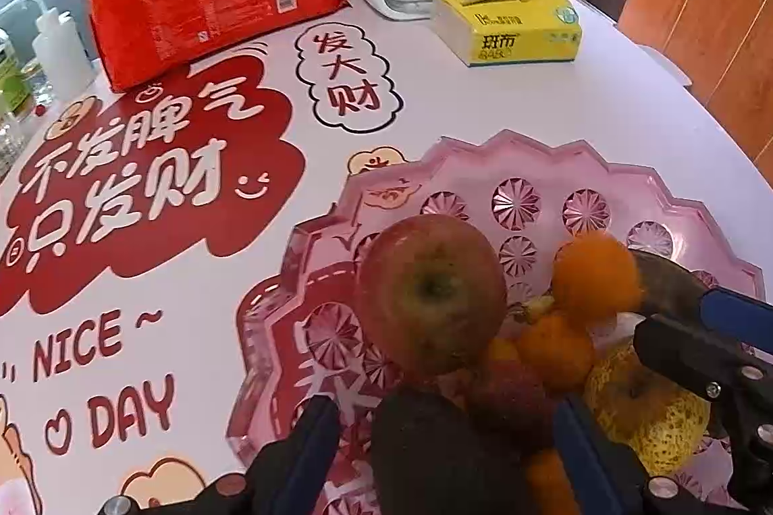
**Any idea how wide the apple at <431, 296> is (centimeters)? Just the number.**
5.9

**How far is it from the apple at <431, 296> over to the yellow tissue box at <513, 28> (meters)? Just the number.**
0.319

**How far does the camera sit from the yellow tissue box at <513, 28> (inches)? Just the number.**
12.9

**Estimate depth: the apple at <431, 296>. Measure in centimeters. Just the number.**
15.2

